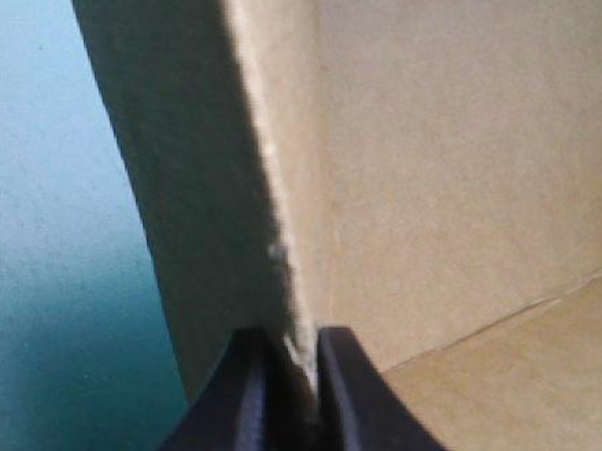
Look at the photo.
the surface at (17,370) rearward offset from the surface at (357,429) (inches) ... 10.0
